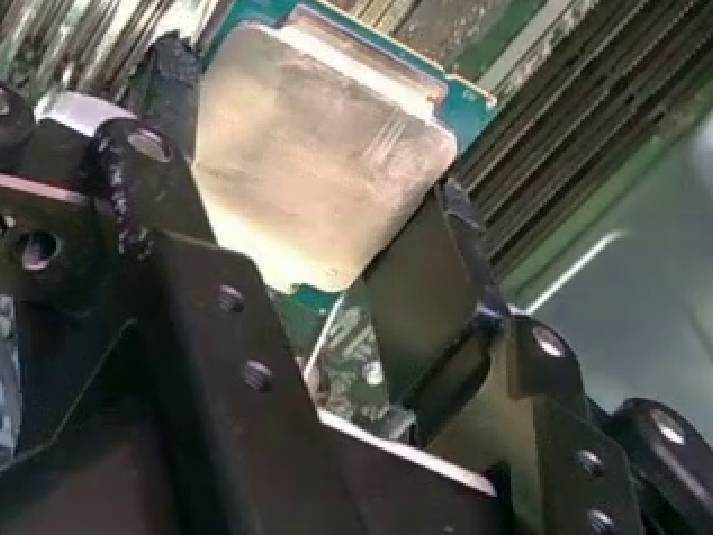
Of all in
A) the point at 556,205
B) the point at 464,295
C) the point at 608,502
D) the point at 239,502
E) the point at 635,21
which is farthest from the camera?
the point at 556,205

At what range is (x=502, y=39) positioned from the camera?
0.733ft

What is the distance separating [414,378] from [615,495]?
0.04 meters

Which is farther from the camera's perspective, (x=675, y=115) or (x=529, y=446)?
(x=675, y=115)

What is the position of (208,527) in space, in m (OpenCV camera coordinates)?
(-0.011, 0.019, 0.066)

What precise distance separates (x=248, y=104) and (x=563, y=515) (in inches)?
3.13

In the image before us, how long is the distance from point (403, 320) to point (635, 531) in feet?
0.19

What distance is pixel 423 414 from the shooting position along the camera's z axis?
0.421ft

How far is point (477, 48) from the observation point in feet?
0.73

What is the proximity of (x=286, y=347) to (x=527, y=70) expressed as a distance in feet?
0.54

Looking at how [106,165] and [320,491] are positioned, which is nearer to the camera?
[320,491]

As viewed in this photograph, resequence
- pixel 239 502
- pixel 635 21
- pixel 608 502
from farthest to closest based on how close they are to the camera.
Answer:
1. pixel 635 21
2. pixel 608 502
3. pixel 239 502

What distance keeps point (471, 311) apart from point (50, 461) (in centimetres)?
7.5

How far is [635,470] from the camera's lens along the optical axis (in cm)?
11.3

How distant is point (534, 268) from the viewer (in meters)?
0.27

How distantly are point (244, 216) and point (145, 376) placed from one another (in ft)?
0.22

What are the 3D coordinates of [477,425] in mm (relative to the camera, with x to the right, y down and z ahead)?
(14, 19, 113)

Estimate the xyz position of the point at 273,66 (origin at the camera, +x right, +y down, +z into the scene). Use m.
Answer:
(-0.013, -0.031, 0.137)

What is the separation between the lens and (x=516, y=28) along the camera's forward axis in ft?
0.73

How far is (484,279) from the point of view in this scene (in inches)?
5.39

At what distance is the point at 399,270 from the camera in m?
0.15

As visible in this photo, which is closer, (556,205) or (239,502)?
(239,502)

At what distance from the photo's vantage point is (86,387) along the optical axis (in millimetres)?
92
